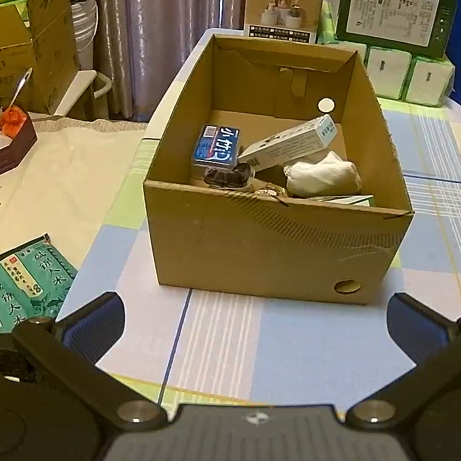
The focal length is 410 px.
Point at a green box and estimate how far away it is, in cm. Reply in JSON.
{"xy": [394, 2], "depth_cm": 58.7}
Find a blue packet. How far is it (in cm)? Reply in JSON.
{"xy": [217, 146], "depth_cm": 50.1}
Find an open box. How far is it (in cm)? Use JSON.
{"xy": [279, 245], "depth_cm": 33.0}
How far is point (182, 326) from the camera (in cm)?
35.4
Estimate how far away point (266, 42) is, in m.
0.540
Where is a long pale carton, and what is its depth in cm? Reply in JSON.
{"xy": [289, 142], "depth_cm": 45.3}
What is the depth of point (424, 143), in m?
0.613
